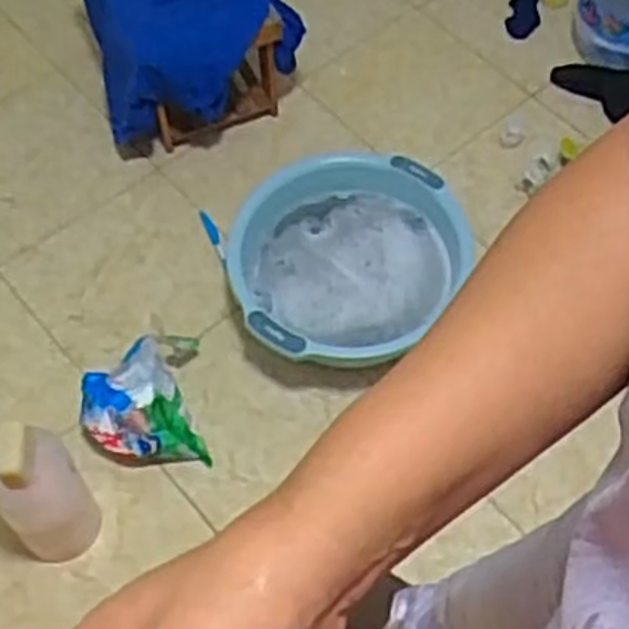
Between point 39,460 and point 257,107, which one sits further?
point 257,107

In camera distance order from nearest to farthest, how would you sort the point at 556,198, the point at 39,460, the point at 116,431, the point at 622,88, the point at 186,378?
the point at 556,198, the point at 39,460, the point at 116,431, the point at 186,378, the point at 622,88

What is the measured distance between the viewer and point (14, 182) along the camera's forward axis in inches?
72.29

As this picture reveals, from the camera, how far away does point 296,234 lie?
1660 mm

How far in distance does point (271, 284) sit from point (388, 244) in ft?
0.659

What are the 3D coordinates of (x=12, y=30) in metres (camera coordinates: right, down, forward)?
(-0.599, -0.565, 2.010)

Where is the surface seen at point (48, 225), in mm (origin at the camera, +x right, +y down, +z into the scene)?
(-465, -159, 1800)

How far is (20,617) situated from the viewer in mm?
1443

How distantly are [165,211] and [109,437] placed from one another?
0.474 metres

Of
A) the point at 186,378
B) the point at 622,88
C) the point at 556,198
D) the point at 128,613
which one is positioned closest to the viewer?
the point at 128,613

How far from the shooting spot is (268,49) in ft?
5.632

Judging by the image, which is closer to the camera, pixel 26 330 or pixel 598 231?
pixel 598 231

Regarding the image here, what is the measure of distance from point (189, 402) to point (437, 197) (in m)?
0.509

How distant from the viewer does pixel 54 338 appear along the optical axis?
1.686m

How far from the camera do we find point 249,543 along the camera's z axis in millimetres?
341

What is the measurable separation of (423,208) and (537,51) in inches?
19.57

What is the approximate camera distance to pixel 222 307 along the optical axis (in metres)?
1.688

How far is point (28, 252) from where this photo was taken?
69.60 inches

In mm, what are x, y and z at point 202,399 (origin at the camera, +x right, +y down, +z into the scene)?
(-172, 130, 1608)

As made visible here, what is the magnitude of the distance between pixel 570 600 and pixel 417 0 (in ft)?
5.912

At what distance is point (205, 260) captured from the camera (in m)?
1.734

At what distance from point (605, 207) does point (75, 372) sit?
54.07 inches

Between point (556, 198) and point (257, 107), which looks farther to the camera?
point (257, 107)
